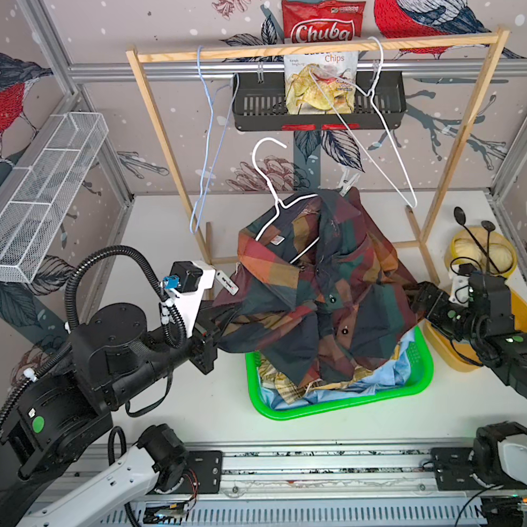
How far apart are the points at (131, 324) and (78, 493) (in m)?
0.341
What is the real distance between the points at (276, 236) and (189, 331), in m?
0.209
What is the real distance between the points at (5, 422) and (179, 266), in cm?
23.6
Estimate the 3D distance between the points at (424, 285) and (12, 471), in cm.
68.1
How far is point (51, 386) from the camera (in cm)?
41.6
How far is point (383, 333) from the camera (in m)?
0.750
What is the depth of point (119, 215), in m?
1.256
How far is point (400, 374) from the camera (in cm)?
83.7
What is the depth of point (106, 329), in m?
0.404
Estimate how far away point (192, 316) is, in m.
0.491
